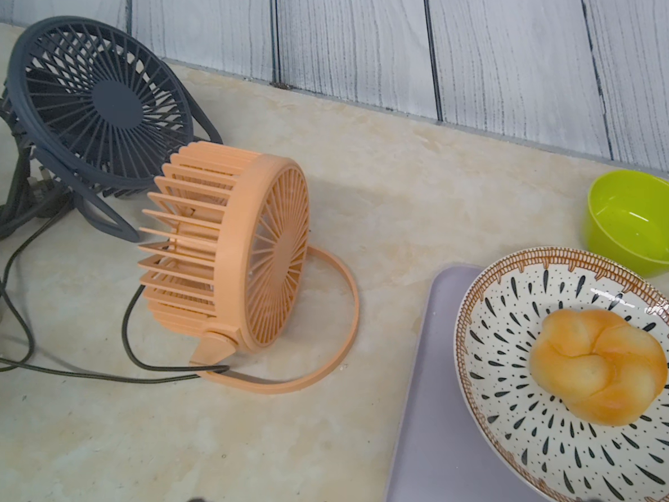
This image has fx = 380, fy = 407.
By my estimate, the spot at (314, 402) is 11.5 inches from the camera.
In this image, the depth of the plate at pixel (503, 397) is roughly 10.5 inches.
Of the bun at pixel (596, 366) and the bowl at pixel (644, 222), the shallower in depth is the bun.
